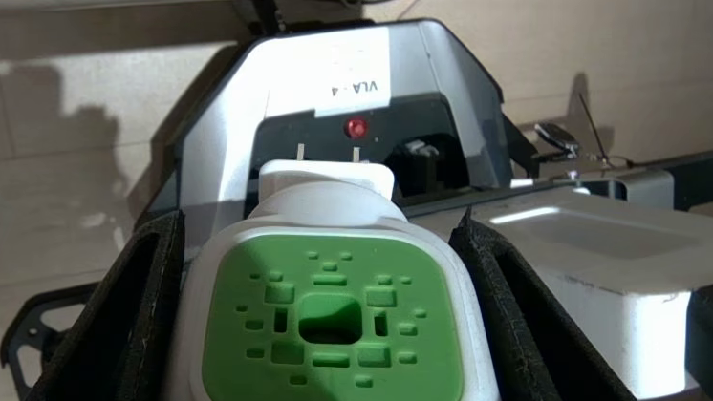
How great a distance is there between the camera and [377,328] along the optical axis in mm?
82

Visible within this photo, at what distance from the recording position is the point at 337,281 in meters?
0.084

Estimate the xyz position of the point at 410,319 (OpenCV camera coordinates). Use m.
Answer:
(0.007, 0.015, 0.080)

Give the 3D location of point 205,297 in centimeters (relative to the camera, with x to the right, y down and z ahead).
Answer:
(-2.0, 1.3, 8.1)

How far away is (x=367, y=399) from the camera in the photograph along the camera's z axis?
7.1cm

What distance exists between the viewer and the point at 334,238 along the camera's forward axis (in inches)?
3.51

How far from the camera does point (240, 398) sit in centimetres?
7.0

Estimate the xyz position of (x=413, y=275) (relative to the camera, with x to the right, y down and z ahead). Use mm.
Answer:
(7, 10, 86)

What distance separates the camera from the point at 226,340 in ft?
0.247

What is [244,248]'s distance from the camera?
87 mm

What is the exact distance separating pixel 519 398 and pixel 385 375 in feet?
0.053

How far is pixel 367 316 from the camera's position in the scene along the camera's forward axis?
3.15 inches

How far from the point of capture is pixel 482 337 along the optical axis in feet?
0.267
